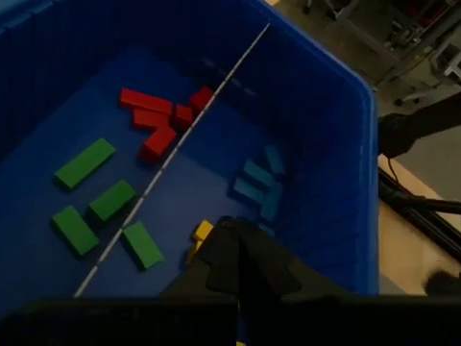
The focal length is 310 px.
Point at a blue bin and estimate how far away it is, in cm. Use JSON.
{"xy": [16, 70], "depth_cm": 31.5}
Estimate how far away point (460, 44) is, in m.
2.670
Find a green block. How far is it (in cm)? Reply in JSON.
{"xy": [74, 172], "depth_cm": 41.4}
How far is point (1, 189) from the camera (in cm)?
37.4
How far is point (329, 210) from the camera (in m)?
0.401
